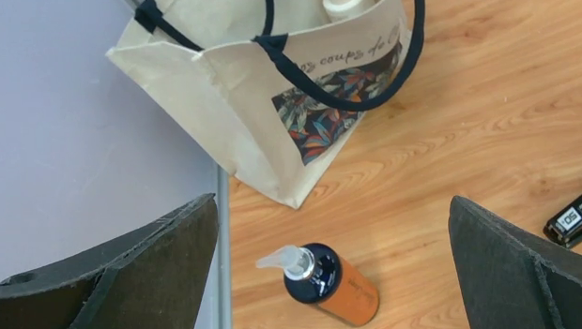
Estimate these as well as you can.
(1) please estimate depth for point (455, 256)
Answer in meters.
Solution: Around 0.135 m
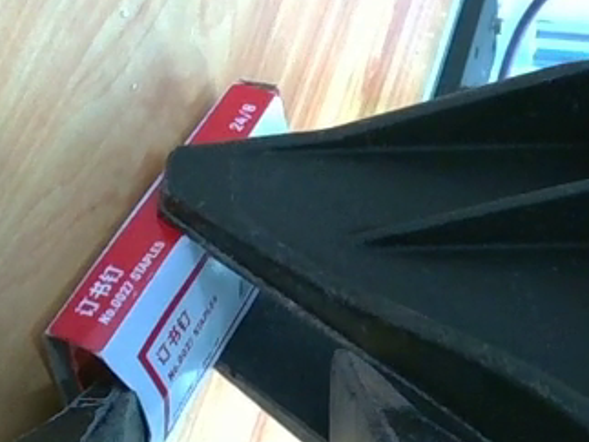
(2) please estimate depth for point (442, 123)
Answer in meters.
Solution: Around 0.134 m
